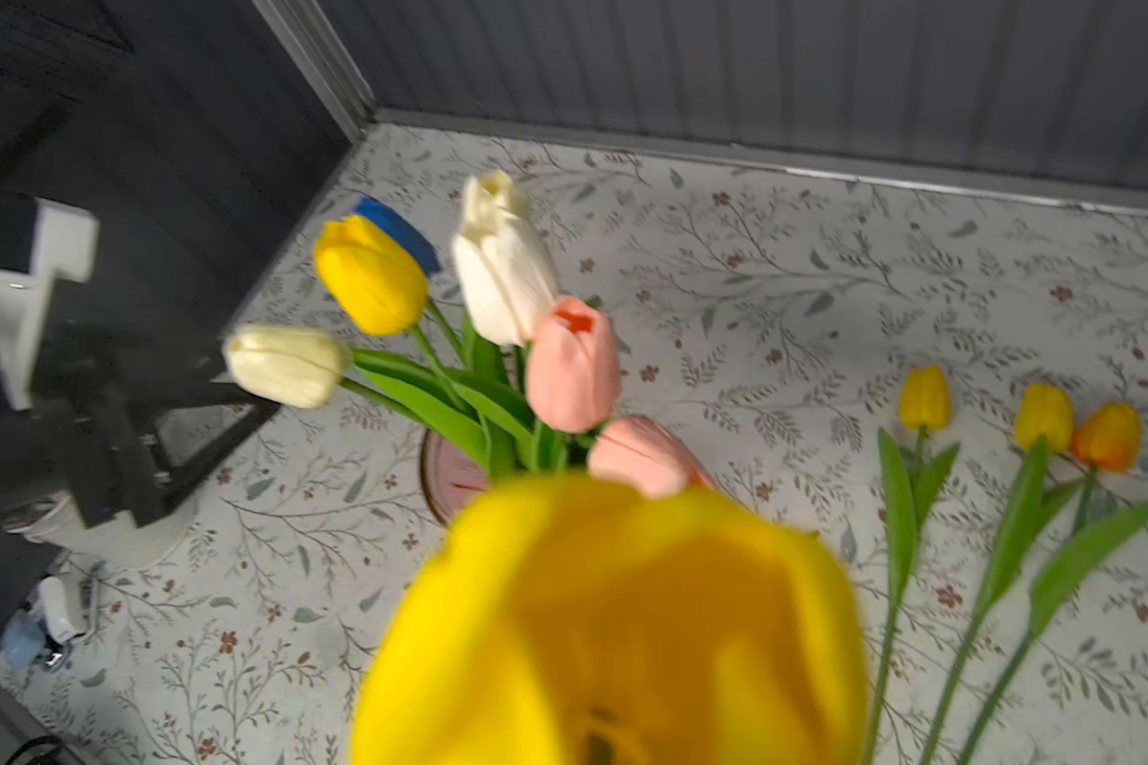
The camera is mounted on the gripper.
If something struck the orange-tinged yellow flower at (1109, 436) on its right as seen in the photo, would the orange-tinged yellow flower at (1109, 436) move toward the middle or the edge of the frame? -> the middle
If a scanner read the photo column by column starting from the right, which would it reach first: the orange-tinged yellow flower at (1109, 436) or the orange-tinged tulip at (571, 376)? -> the orange-tinged yellow flower
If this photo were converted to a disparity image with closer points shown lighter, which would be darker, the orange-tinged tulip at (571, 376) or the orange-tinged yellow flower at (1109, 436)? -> the orange-tinged yellow flower
